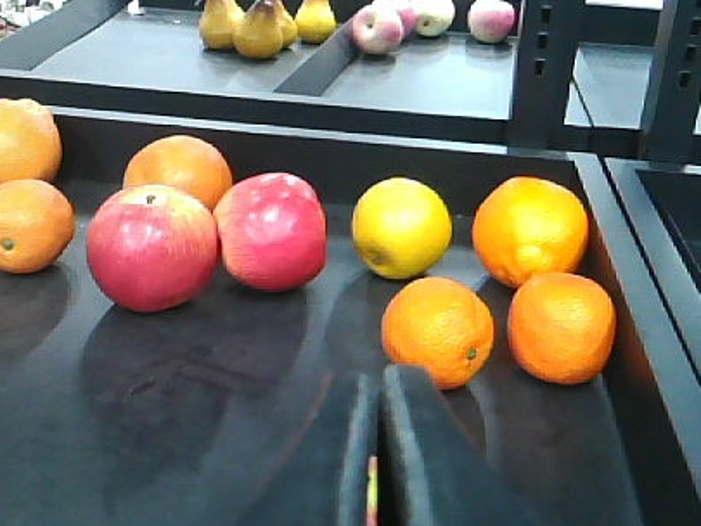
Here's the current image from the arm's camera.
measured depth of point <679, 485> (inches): 17.2
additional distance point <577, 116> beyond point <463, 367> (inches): 17.7
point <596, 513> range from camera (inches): 19.4
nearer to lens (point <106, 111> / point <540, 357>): point <540, 357>
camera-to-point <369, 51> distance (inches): 54.6
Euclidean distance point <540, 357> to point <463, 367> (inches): 2.3
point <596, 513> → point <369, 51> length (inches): 40.4
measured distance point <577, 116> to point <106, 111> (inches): 21.2
